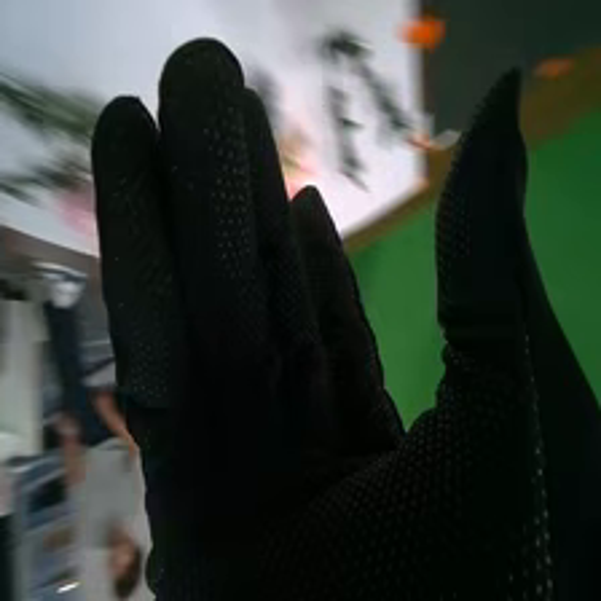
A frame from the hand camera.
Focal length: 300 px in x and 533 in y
1. Am I right that the spot at pixel (422, 122) is closer to the camera than the spot at pixel (92, 489), or not?
yes
2. Could you estimate how far the spot at pixel (95, 470) is from the camera?
86.5 inches
3. From the camera, how far is the spot at pixel (293, 146)?
10.3 inches
4. For this image, determine the depth of the spot at pixel (25, 97).
6.7 inches
5. Looking at this photo, what's the depth of the spot at pixel (355, 111)?
10.0 inches
